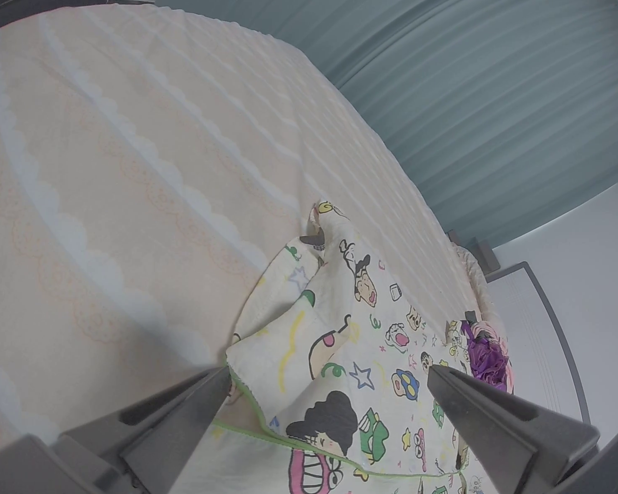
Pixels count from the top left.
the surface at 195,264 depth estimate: 5.0 inches
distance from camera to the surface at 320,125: 16.6 inches
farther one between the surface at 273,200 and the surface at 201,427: The surface at 273,200
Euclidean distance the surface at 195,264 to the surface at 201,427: 3.6 inches
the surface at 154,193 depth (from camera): 5.0 inches
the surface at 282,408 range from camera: 4.3 inches
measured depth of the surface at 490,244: 59.5 inches
